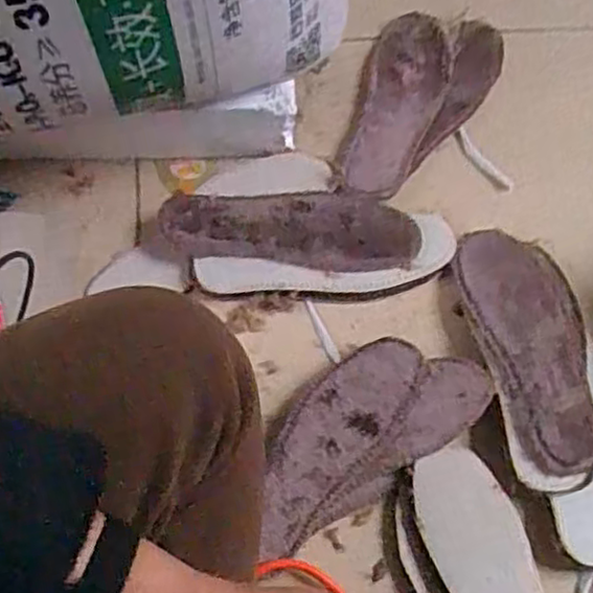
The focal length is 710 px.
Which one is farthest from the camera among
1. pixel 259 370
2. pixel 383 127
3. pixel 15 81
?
pixel 383 127

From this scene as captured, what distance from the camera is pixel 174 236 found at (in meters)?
0.69

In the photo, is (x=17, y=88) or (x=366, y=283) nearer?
(x=17, y=88)

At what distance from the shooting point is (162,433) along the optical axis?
0.42m

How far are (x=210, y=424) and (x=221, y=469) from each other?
2.9cm

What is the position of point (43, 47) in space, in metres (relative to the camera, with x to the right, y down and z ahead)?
(-0.182, -0.171, 0.537)

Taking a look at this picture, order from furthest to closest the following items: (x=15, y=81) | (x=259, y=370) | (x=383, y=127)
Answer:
1. (x=383, y=127)
2. (x=259, y=370)
3. (x=15, y=81)

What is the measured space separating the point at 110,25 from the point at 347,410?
349mm

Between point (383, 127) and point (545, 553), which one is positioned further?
point (383, 127)

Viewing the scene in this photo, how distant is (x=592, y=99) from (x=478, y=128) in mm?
138

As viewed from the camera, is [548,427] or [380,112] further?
[380,112]

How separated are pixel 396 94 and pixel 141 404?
0.51 meters

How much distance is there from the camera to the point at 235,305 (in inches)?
26.89

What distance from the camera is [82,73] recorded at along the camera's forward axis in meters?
0.56

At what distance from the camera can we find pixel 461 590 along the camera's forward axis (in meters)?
0.55

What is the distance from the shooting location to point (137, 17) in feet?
1.80

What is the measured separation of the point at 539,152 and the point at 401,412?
1.142 ft

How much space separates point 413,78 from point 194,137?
0.824 ft

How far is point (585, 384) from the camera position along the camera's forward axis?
61.9 centimetres

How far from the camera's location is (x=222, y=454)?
431 mm

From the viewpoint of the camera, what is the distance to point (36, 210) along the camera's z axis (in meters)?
0.72

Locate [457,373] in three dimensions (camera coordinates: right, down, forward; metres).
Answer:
(0.141, 0.073, 0.635)

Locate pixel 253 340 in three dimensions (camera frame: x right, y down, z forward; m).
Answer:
(-0.042, 0.046, 0.675)
